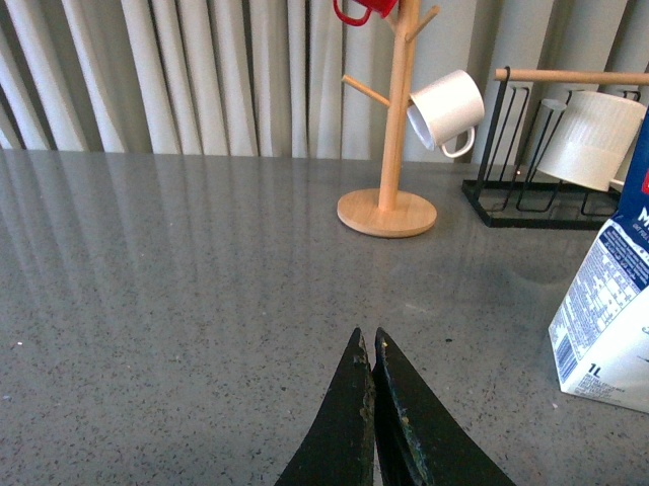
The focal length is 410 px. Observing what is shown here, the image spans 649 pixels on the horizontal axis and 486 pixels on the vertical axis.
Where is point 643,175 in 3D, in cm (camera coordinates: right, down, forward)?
(20.3, -4.7, 25.5)

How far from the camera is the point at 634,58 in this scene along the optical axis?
0.626m

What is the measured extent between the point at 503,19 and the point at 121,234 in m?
0.633

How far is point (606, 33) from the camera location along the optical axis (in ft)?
1.984

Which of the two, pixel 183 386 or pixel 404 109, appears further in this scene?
pixel 404 109

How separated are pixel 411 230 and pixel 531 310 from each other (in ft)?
0.520

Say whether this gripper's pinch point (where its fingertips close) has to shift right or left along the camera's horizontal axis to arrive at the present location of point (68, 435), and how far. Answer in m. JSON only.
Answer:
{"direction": "left", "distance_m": 0.164}

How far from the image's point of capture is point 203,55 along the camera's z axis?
0.637 m

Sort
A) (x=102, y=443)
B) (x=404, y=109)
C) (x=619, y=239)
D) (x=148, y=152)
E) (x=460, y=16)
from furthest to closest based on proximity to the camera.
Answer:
(x=148, y=152)
(x=460, y=16)
(x=404, y=109)
(x=619, y=239)
(x=102, y=443)

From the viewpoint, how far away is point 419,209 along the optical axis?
52.5cm

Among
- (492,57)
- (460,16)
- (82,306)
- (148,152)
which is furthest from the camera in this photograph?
(148,152)

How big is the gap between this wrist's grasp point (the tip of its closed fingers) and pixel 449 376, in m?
0.223

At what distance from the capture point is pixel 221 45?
0.631 meters

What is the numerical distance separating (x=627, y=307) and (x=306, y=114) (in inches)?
22.36

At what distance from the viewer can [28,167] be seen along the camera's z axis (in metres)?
0.642

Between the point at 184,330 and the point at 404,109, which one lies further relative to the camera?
the point at 404,109

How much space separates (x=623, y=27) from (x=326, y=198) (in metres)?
0.528

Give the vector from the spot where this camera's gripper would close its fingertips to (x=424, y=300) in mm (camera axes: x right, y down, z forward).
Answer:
(84, 26, 276)

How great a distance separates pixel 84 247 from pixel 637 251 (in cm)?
49.2

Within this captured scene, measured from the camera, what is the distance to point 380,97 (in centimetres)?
44.4

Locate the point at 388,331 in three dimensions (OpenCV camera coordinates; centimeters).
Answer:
(5.4, 6.8, 33.7)

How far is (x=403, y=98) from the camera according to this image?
0.443m

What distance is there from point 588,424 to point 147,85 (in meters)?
0.729

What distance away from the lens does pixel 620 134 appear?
0.437 metres

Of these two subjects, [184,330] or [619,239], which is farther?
[184,330]

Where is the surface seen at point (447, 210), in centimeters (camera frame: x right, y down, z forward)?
(17.1, -5.5, 56.1)

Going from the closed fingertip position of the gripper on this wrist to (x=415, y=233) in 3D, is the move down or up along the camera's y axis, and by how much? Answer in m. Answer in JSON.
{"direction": "up", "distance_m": 0.040}
